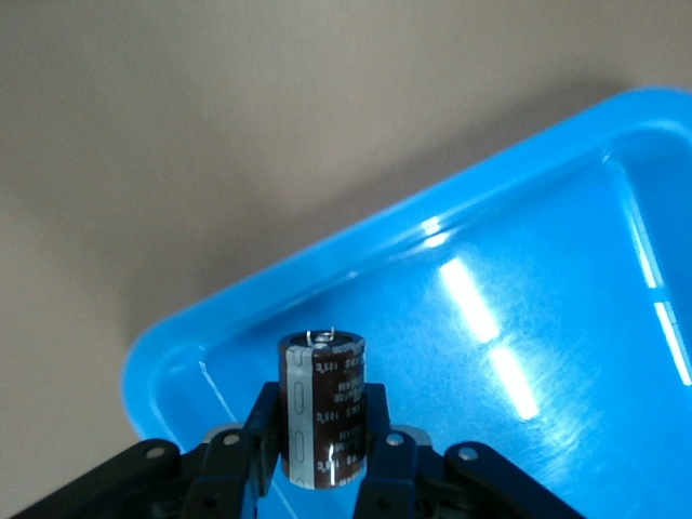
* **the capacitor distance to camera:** 12.8 cm
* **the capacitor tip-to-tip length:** 5.0 cm
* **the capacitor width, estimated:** 2.7 cm
